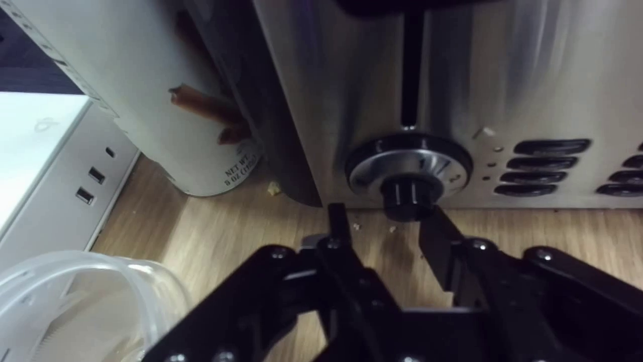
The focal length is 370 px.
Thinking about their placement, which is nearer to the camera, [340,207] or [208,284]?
[340,207]

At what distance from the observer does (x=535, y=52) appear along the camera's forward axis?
0.102 meters

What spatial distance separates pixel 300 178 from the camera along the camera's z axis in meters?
0.175

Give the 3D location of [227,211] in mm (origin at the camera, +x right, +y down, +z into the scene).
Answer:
(-56, 17, 218)

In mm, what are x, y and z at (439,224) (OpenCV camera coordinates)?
(48, 17, 149)

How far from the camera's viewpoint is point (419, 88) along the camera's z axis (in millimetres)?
116

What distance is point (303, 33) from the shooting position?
10.2 cm

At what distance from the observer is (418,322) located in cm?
8.7

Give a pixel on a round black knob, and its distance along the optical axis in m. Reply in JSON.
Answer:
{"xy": [408, 198], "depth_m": 0.142}

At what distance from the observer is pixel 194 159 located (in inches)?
7.60

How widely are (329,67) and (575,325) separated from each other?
10.7 cm

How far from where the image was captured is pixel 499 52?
10.3 centimetres

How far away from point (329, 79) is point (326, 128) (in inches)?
0.93

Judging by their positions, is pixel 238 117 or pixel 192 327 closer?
pixel 192 327

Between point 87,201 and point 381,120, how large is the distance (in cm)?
17.5

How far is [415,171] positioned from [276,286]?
2.70 inches

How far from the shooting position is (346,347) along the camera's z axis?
8.4 centimetres

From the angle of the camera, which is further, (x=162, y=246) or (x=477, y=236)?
(x=162, y=246)
